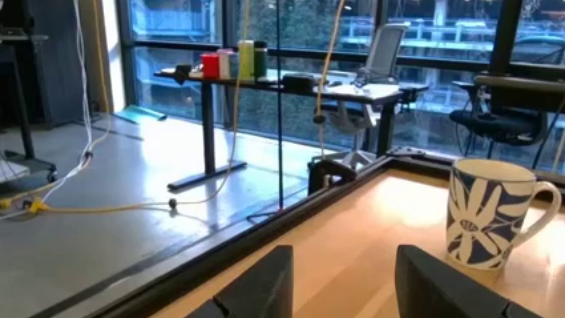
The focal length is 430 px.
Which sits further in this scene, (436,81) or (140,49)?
(140,49)

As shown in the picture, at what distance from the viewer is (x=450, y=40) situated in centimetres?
310.3

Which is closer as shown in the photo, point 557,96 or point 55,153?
point 557,96

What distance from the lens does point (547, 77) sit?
3.471 ft

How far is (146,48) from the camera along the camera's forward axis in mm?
4518

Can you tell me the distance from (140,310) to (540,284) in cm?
41.1

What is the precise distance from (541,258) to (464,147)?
8.989 ft

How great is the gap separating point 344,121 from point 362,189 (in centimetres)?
173.4

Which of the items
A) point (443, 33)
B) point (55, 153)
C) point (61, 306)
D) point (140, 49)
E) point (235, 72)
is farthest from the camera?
point (140, 49)

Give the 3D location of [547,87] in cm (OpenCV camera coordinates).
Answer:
(61.3, -16.6, 98.9)

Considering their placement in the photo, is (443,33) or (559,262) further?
(443,33)

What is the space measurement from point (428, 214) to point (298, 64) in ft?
10.326

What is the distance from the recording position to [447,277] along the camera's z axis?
8.2cm

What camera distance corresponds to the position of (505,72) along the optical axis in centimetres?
107.9

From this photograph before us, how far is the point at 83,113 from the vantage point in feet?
14.504

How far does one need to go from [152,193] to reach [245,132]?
52.89 inches

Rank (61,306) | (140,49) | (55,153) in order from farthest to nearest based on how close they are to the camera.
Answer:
(140,49) > (55,153) > (61,306)

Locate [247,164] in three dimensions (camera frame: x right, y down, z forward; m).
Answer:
(-0.276, 0.049, 3.481)

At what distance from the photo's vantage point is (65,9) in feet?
13.814

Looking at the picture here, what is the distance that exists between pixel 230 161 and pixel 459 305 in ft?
10.677

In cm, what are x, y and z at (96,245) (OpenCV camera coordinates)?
(-94.4, 44.1, 217.4)

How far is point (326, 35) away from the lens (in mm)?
3472

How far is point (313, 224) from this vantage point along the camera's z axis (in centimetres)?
57.7
